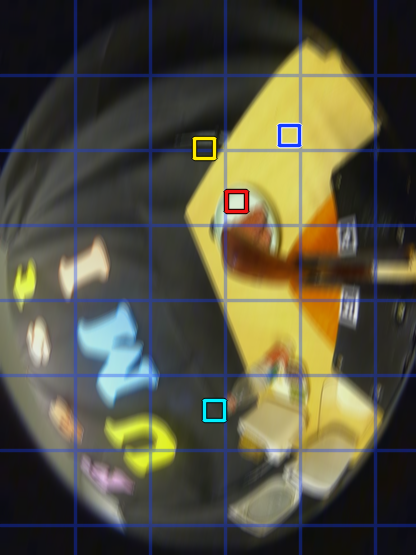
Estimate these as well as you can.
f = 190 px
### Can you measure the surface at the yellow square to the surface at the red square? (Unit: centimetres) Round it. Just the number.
50

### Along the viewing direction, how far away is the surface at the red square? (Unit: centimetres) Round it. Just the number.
38

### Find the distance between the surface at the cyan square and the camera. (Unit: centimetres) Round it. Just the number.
67

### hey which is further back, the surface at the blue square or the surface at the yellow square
surface at the yellow square

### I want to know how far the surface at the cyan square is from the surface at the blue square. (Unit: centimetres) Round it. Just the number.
96

